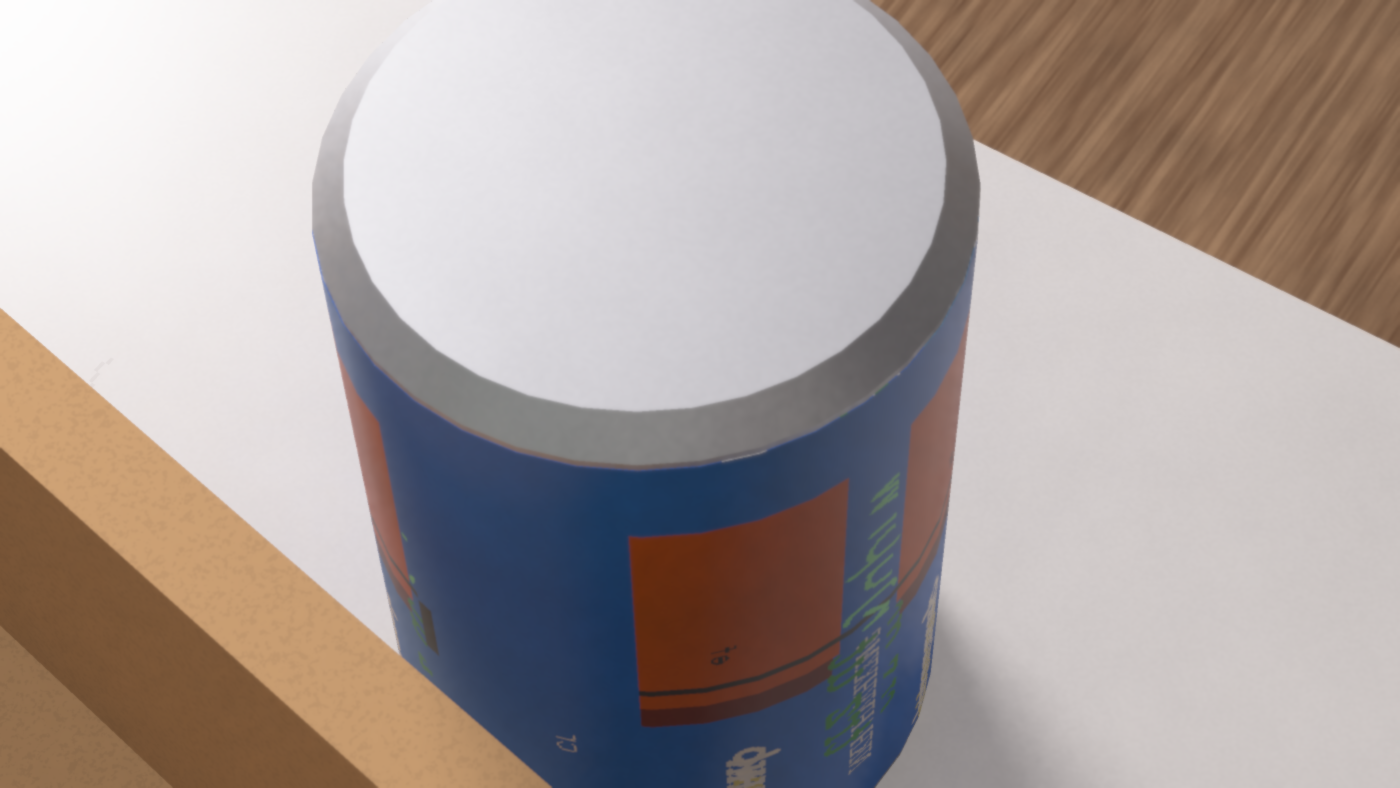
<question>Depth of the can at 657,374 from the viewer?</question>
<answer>Roughly 30.1 cm from the viewpoint.</answer>
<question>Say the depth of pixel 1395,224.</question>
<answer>It's roughly 121.7 cm from the lens.</answer>
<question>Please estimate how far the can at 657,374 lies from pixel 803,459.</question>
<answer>It comes to 1.9 cm.</answer>
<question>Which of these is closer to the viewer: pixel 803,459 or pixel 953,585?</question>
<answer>That's pixel 803,459.</answer>
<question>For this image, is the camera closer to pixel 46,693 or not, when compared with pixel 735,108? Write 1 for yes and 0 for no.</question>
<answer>0</answer>
